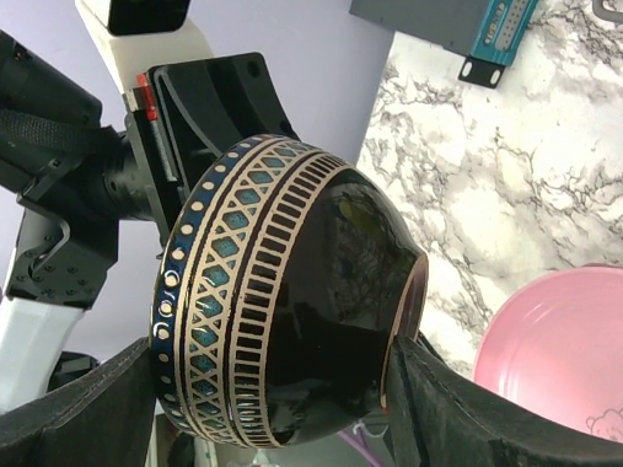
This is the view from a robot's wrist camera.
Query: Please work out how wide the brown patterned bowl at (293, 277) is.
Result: 6.7 cm
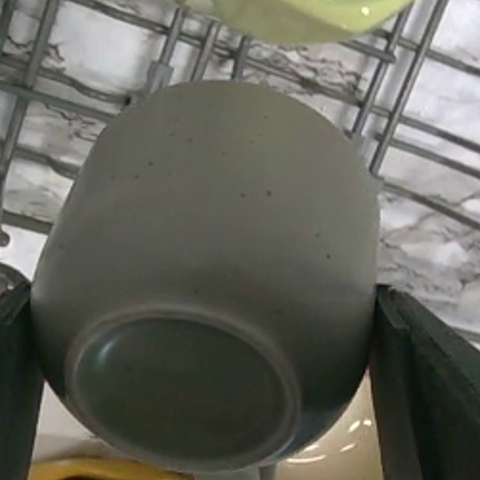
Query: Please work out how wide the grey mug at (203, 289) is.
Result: 6.0 cm
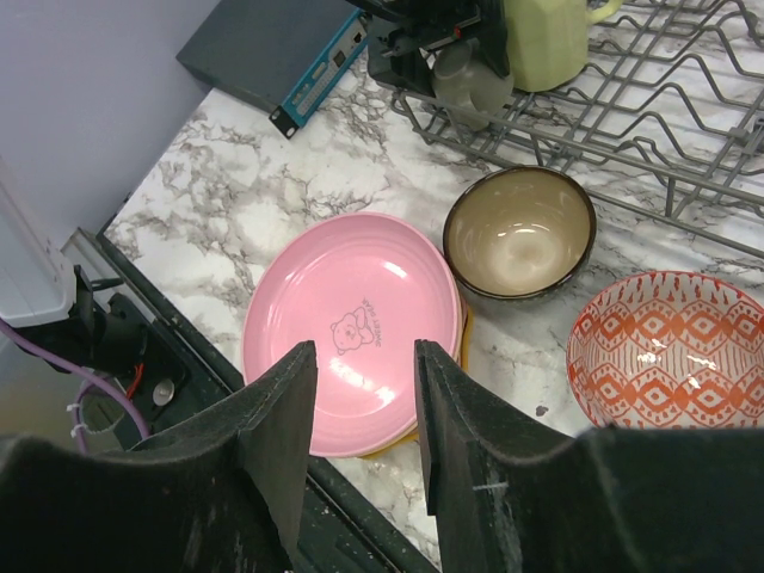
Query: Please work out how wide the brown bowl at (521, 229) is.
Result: 11.1 cm
